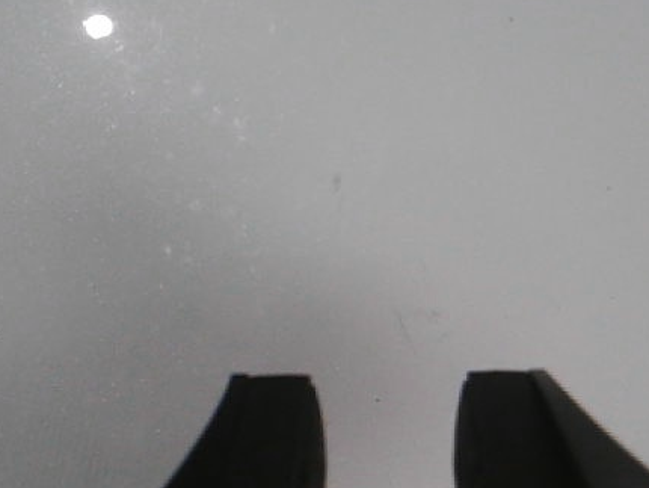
How far is the spot at pixel (151, 299) from where the picture was taken, in centimetres?

26.2cm

How far is the spot at pixel (278, 0) from where the picture was taken, in centimetres?

30.0cm

How far is the spot at pixel (622, 32) from where the picture was taken, in centimetres?

31.0cm

How far is the spot at pixel (500, 11) from where the picture was taken, in centimetres?

30.8cm

How far is the spot at pixel (216, 475) from where the picture was taken, in centimetres?

8.8cm

How far is the spot at pixel (621, 287) from where the picture was taken, in centimetres?

27.8cm

